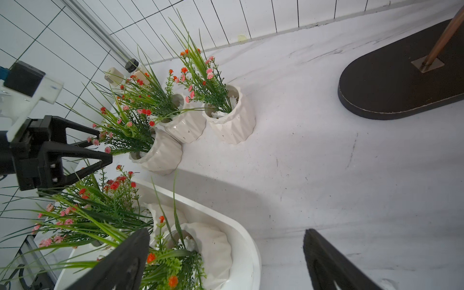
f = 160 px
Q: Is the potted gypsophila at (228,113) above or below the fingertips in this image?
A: above
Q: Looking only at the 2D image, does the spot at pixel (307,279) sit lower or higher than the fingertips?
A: lower
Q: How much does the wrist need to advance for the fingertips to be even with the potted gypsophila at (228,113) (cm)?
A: ~22.9 cm
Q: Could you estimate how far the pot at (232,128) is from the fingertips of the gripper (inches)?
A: ~8.6 in
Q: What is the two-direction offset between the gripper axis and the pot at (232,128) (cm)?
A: right by 1.1 cm and down by 2.1 cm
